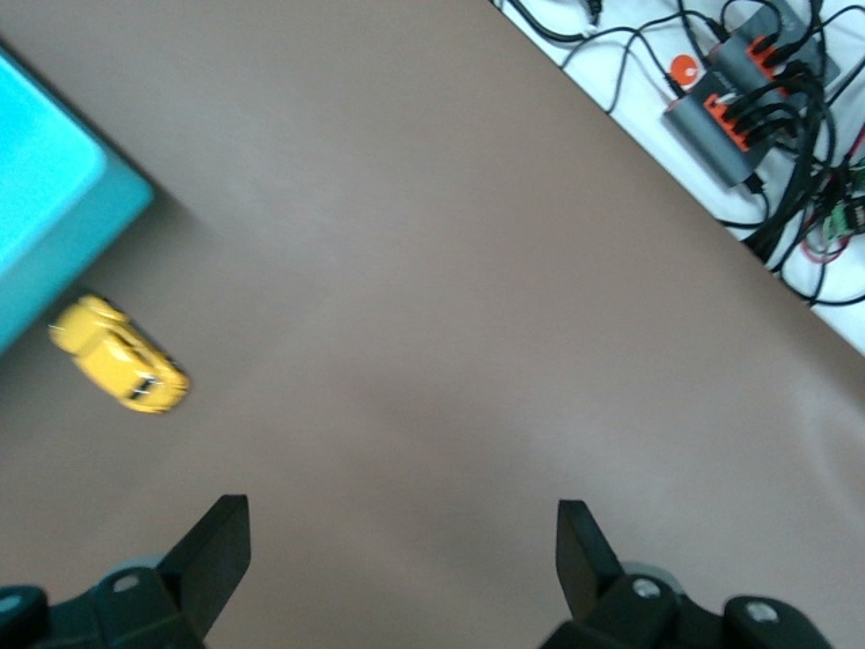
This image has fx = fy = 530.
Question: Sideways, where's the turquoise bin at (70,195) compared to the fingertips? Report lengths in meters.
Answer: Roughly 0.221m to the left.

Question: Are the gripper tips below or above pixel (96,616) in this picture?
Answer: The gripper tips appear above pixel (96,616) in the picture.

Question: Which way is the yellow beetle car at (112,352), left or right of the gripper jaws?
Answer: Looks like left.

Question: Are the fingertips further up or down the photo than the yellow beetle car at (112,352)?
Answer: In the photo, the fingertips appear further down.

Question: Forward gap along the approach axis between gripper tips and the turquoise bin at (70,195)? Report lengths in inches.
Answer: The turquoise bin at (70,195) is 6.9in ahead.

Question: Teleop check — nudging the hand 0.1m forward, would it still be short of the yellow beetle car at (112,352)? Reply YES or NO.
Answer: YES

